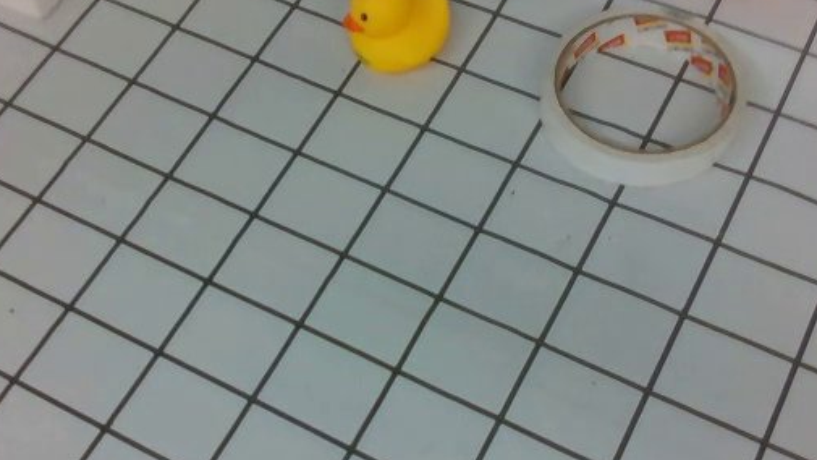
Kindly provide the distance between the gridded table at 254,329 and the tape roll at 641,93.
Approximately 0.222 metres.
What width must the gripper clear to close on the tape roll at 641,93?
Around 0.093 metres across.
